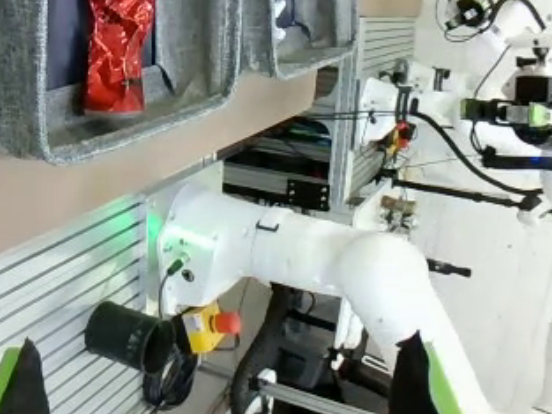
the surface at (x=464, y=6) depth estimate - 186 cm
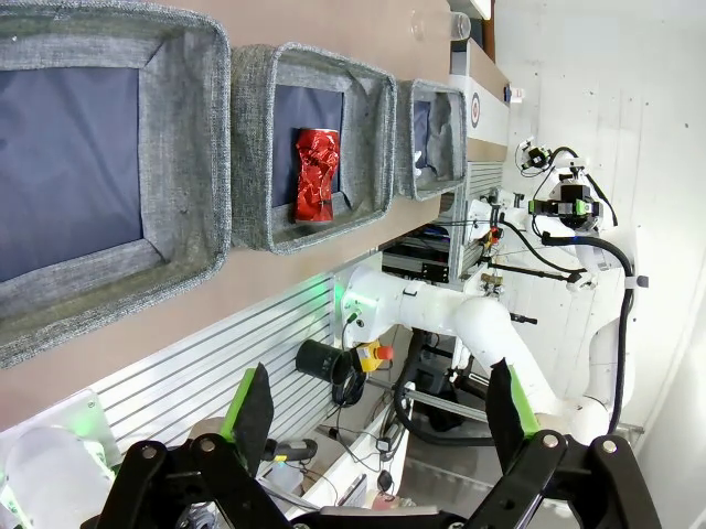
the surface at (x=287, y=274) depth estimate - 56 cm
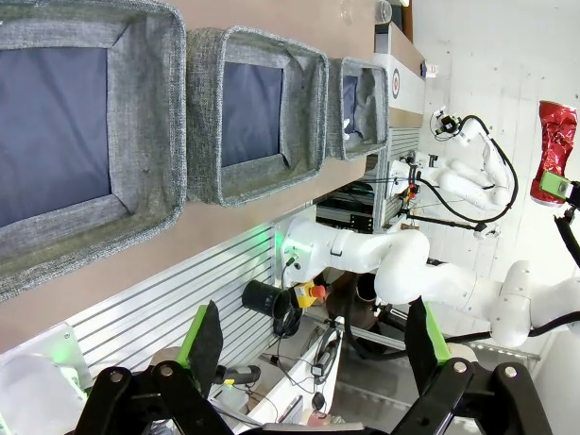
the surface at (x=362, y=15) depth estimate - 83 cm
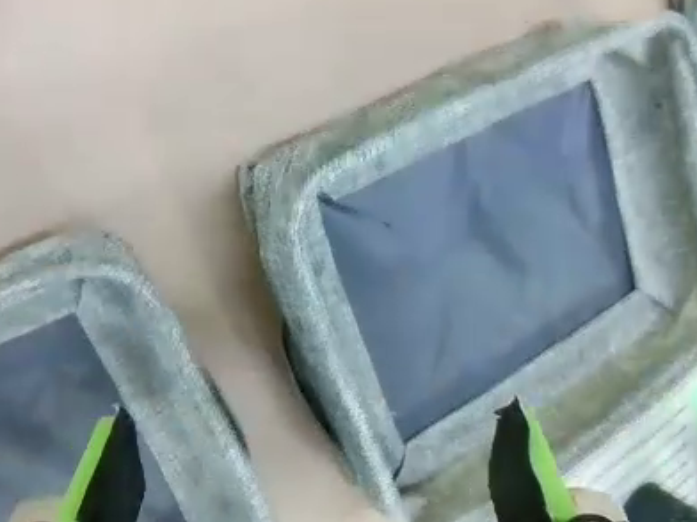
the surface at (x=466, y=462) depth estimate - 39 cm
